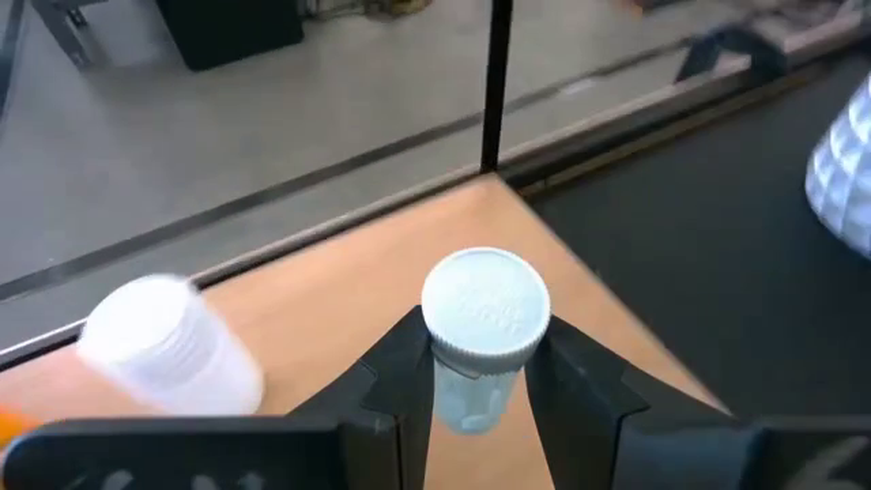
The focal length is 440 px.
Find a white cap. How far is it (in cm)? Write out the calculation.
Pixel: (485, 301)
Opposite edges: (482, 247), (490, 374)
Apparent span = √((490 − 482)² + (374 − 247)²) = 127 px
True span ≈ 2.8 cm
Distance = focal length × true span / apparent span = 440 × 2.8 / 127 = 9.7 cm
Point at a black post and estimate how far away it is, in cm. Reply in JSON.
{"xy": [491, 101], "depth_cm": 22.1}
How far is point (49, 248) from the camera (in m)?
1.446
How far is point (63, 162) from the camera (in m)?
1.742
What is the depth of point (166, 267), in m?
1.362
